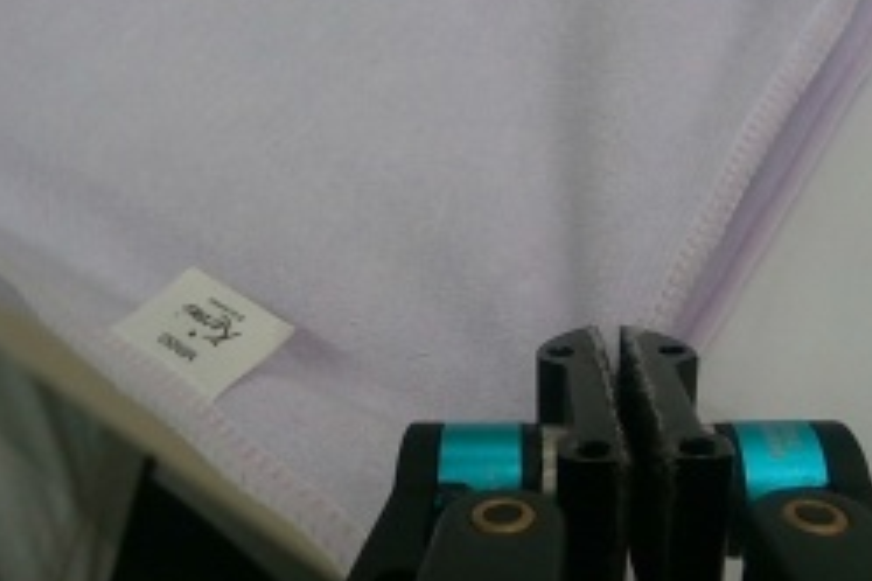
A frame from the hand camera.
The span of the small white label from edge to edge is 0.9 in.
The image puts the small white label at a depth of 6.8 in.
